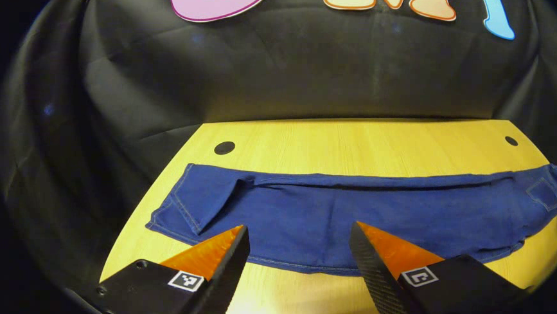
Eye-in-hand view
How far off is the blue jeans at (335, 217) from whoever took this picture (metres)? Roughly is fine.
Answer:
about 0.25 m
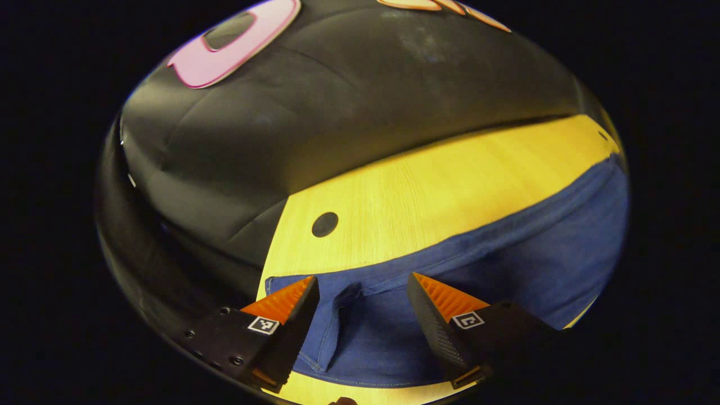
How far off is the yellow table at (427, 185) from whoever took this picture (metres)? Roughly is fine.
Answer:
about 0.25 m
